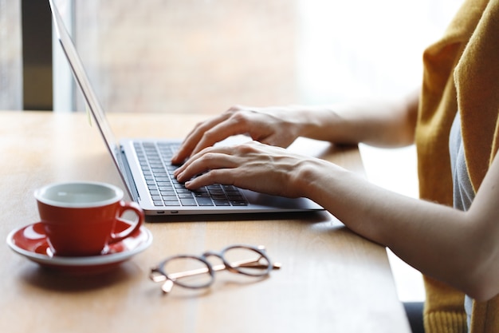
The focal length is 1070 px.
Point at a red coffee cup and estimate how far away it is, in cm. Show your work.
Position in the image: (84, 216)
Edges: (39, 213), (143, 220)
Span in pixels = sqrt((143 - 39)**2 + (220 - 213)**2) = 104 px
True span ~ 10.7 cm
Depth = focal length * true span / span in pixels = 1070 * 10.7 / 104 = 110.1 cm
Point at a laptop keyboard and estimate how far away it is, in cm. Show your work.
Position in the image: (176, 189)
Edges: (134, 147), (246, 205)
Span in pixels = sqrt((246 - 134)**2 + (205 - 147)**2) = 126 px
True span ~ 16.2 cm
Depth = focal length * true span / span in pixels = 1070 * 16.2 / 126 = 137.6 cm
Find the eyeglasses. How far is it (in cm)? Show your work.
Position in the image: (206, 271)
Edges: (149, 277), (278, 263)
Span in pixels = sqrt((278 - 149)**2 + (277 - 263)**2) = 130 px
True span ~ 13.7 cm
Depth = focal length * true span / span in pixels = 1070 * 13.7 / 130 = 112.8 cm
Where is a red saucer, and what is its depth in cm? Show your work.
Position in the image: (77, 264)
Edges: (9, 245), (147, 247)
Span in pixels = sqrt((147 - 9)**2 + (247 - 245)**2) = 138 px
True span ~ 14.5 cm
Depth = focal length * true span / span in pixels = 1070 * 14.5 / 138 = 112.4 cm
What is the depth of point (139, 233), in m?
1.172
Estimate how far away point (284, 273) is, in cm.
113.0
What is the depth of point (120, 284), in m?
1.089
